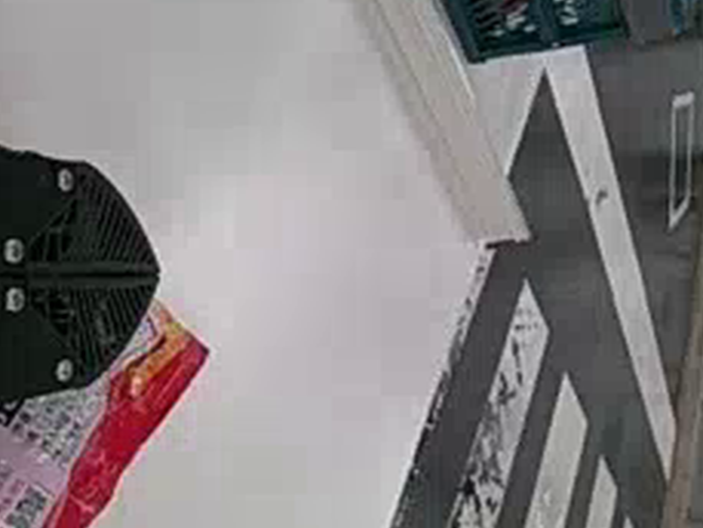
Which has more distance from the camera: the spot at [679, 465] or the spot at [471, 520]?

spot at [679, 465]

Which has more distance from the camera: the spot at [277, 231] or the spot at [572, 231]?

spot at [572, 231]

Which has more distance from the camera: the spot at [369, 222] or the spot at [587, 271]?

spot at [587, 271]

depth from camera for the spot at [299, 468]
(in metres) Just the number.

0.36

